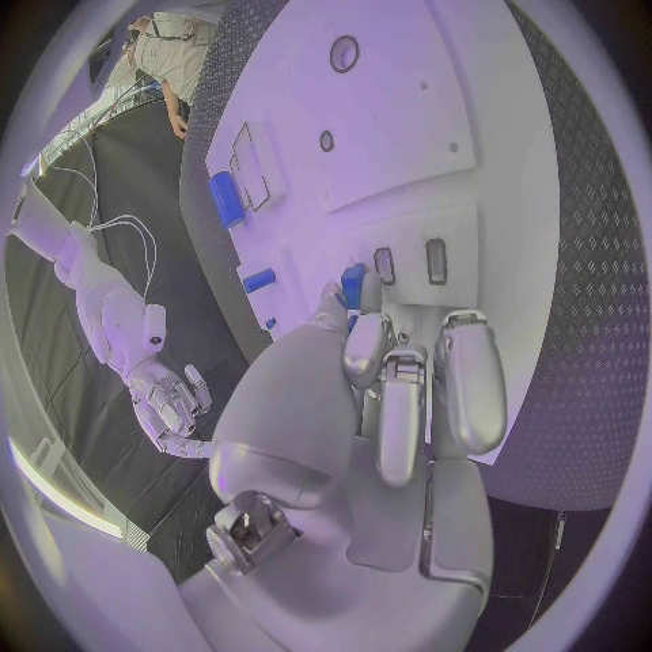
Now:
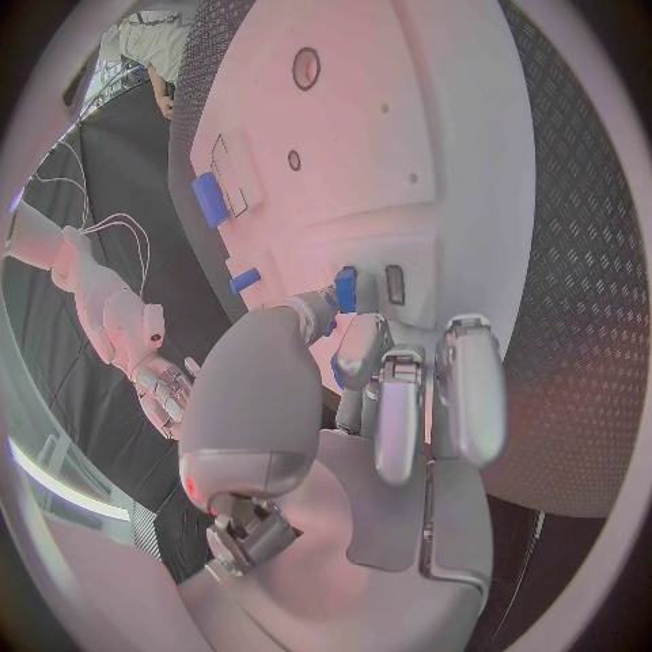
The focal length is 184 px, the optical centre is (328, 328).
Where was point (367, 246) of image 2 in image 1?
[404, 223]
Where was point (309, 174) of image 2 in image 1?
[342, 153]
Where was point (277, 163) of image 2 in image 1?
[307, 147]
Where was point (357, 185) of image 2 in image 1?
[396, 158]
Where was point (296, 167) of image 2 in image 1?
[328, 148]
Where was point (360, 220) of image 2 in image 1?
[396, 198]
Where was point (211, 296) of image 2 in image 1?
[216, 316]
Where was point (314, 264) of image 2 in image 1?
[341, 253]
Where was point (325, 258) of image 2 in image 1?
[354, 244]
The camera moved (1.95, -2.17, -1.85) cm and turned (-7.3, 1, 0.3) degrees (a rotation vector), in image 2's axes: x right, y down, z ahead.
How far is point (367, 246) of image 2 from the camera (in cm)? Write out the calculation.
In image 1: (404, 223)
Lens distortion: too large to triangulate
Depth ≈ 11.1 cm
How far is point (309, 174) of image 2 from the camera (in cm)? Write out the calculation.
In image 1: (342, 153)
Lens distortion: too large to triangulate
Depth ≈ 10.6 cm
